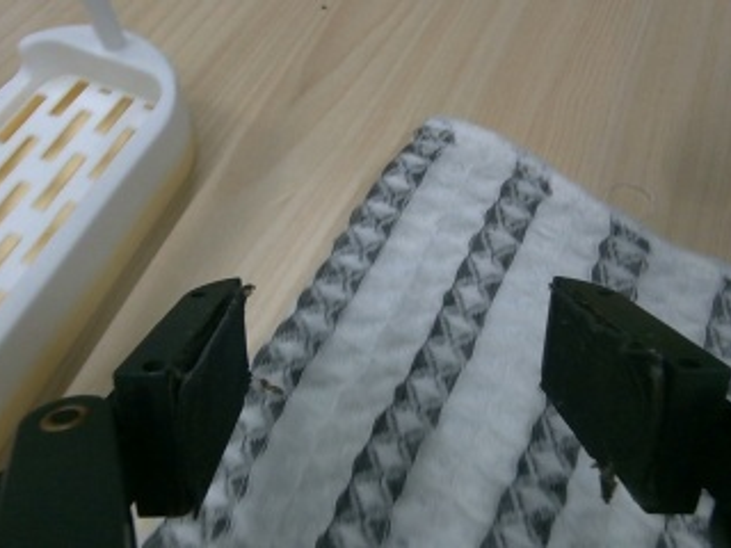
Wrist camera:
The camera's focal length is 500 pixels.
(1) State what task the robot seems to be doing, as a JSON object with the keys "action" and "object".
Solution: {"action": "pick up or fold", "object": "striped cloth"}
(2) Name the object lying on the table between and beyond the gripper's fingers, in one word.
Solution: Towel
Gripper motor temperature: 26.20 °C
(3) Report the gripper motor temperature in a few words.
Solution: 26.20 °C
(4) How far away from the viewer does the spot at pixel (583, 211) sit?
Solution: approx. 0.159 m
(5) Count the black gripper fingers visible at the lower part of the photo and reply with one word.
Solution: Two
